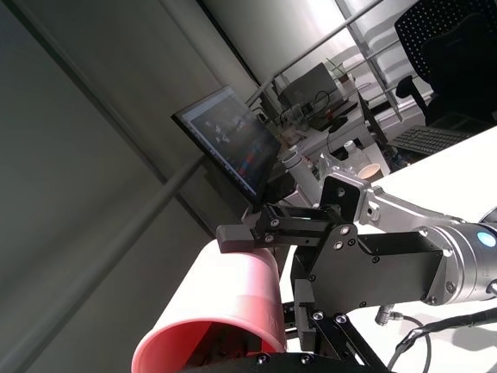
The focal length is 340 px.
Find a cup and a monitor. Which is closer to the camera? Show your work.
Cup: pixel (226, 315), depth ≈ 12.2 cm
Monitor: pixel (229, 146), depth ≈ 115.5 cm
Comparison: 12.2 < 115.5
Closer to the camera: cup
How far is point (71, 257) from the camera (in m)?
0.927
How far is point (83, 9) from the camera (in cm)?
144.5
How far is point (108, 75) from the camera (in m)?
1.396
